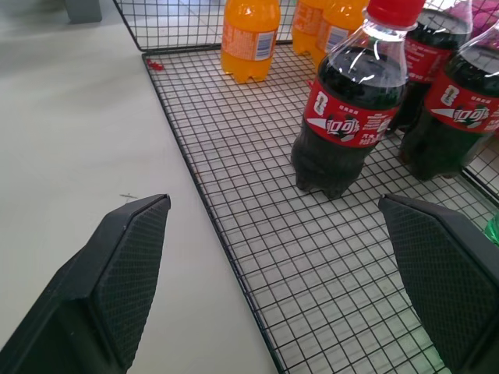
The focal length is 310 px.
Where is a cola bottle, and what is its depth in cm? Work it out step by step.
Pixel: (347, 116)
Opposite edges: (314, 80), (398, 106)
Apparent size = sqrt((398 - 314)**2 + (106 - 80)**2) = 88 px
Physical size ~ 6.2 cm
Depth = focal length * physical size / apparent size = 310 * 6.2 / 88 = 21.8 cm
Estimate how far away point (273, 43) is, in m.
0.353
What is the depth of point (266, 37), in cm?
33.9
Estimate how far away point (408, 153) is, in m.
0.298
